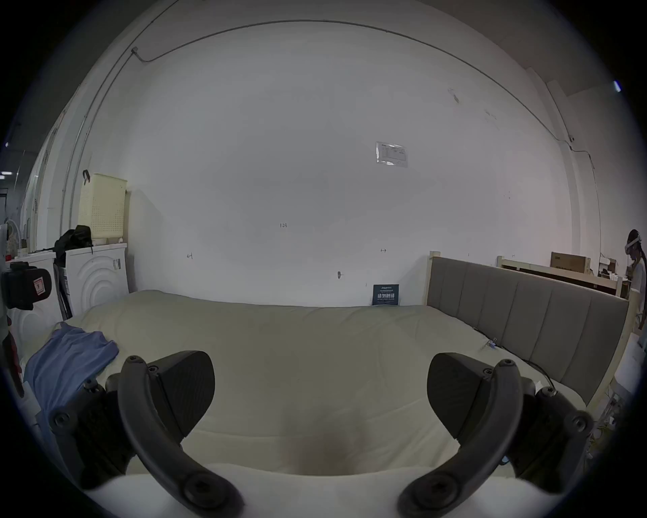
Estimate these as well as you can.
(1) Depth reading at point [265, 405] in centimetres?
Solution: 34.9 cm
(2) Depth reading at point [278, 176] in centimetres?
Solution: 104.5 cm
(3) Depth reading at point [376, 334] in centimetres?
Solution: 72.6 cm
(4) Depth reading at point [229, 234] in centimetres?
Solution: 105.9 cm
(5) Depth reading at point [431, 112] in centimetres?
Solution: 105.7 cm
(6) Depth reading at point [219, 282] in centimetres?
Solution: 108.2 cm
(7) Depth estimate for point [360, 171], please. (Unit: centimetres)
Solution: 107.8 cm
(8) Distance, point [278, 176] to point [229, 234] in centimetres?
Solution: 45.6 cm
